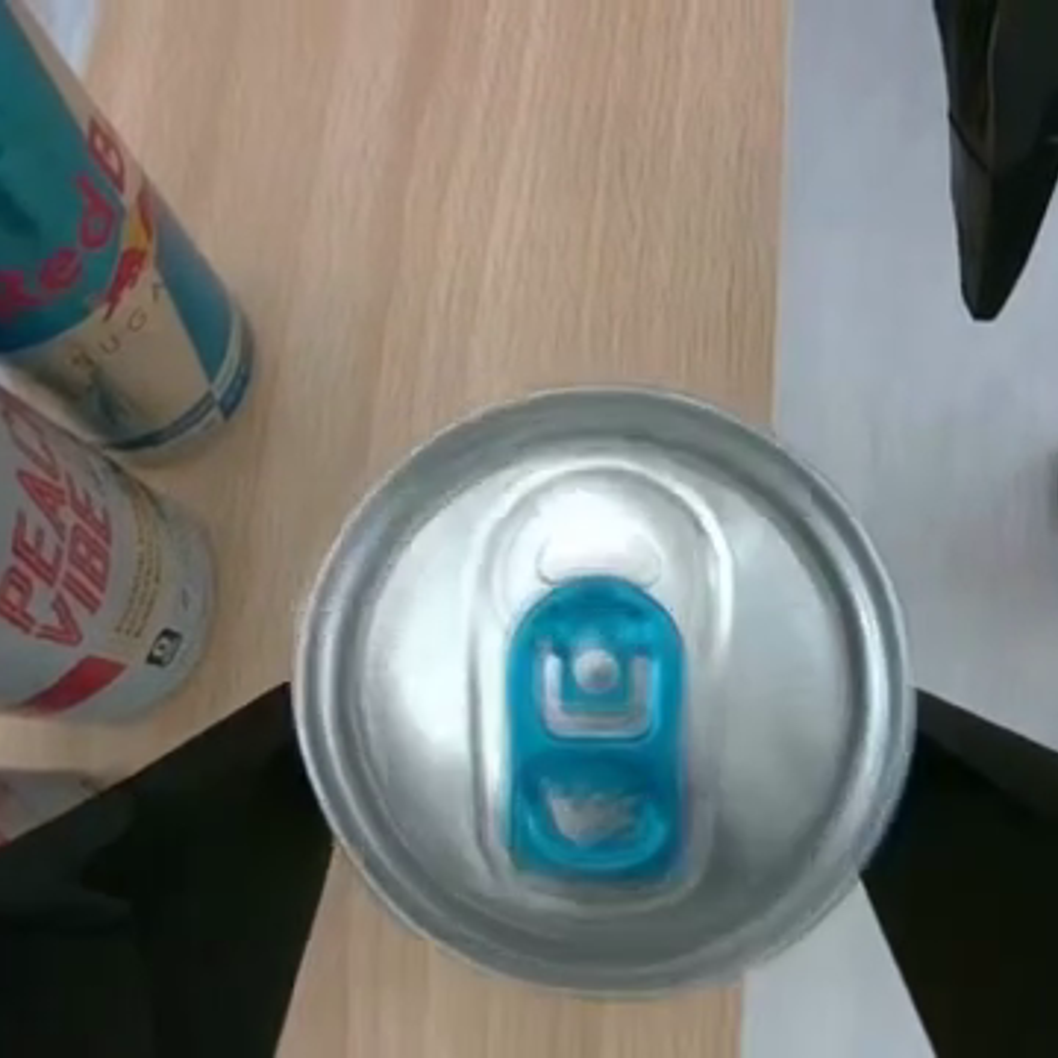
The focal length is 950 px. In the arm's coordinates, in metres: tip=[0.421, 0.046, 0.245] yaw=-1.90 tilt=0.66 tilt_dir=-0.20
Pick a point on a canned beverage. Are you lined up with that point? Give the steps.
Canned beverage: at (603, 692)
Where the gripper would land if it went straight down: (578, 703)
Offset right in the picture ~ 0.002 m
Offset up in the picture ~ -0.003 m
Picture right, in the arm's axes = (cos(yaw), sin(yaw)) = (cos(-1.90), sin(-1.90)) = (-0.323, -0.946)
Picture up, in the arm's axes = (-sin(yaw), cos(yaw)) = (0.946, -0.323)
Move = offset right * picture right + offset up * picture up = 0.002 * (-0.323, -0.946) + (-0.003) * (0.946, -0.323) = (-0.003, -0.001) m
Goal = tip + move = (0.421, 0.046) + (-0.003, -0.001) = (0.418, 0.045) m
Length of the move = sqrt((-0.003)**2 + (-0.001)**2) = 0.003 m
Lined up (within 0.02 m)? 0.003 < 0.02, so yes
